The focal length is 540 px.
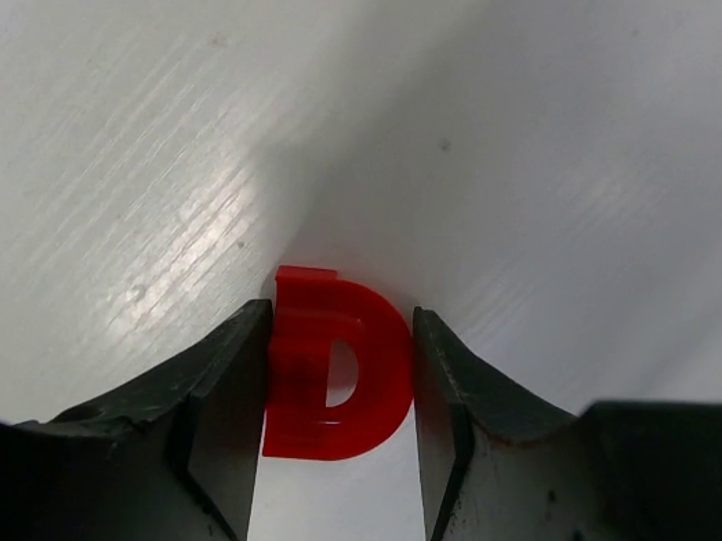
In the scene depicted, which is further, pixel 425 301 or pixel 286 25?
pixel 425 301

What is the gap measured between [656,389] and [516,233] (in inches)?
2.56

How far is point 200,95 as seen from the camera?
134mm

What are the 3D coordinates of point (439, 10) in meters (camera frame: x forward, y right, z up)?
(0.128, 0.019, 0.063)

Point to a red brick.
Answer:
(336, 370)

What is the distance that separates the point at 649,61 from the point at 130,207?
0.137 meters

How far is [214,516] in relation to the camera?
97 mm

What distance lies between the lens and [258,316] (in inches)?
5.26

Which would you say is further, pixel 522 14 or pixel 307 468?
pixel 307 468

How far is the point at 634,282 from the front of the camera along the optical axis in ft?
0.487

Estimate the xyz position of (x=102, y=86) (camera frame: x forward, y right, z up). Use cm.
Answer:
(13.4, -6.4, 4.6)

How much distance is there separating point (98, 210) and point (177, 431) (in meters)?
0.088

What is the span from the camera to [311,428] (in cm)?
14.4

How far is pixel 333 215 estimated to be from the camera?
14.3cm

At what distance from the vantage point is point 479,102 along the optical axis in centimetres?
13.5

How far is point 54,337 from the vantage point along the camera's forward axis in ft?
0.504

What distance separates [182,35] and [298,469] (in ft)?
0.413
